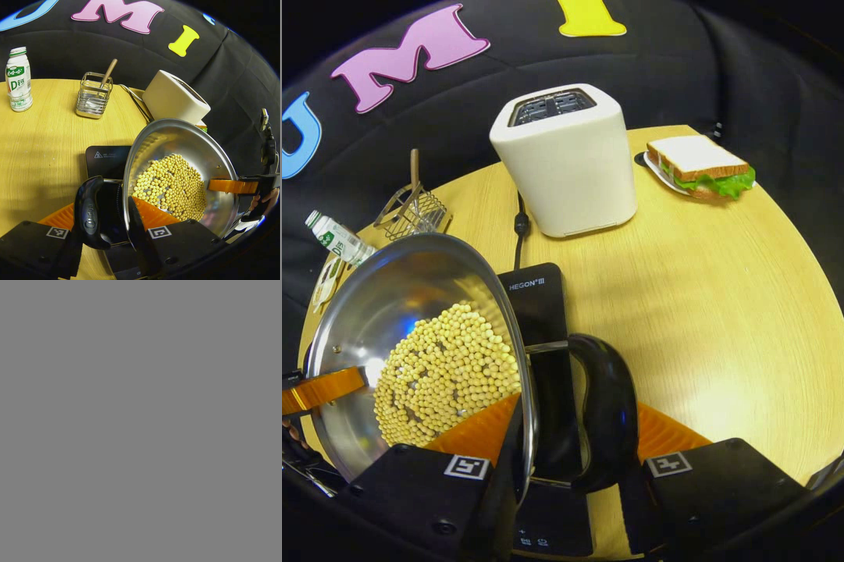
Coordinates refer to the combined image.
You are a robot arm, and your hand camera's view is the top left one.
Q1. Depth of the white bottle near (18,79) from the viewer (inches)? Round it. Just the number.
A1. 5

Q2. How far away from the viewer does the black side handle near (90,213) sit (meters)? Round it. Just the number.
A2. 0.07

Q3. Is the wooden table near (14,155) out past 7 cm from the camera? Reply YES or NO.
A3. YES.

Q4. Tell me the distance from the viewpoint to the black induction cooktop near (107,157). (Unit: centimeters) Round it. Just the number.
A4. 19

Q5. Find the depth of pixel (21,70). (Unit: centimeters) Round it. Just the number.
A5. 13

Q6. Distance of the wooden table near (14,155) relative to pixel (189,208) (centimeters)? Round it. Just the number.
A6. 37

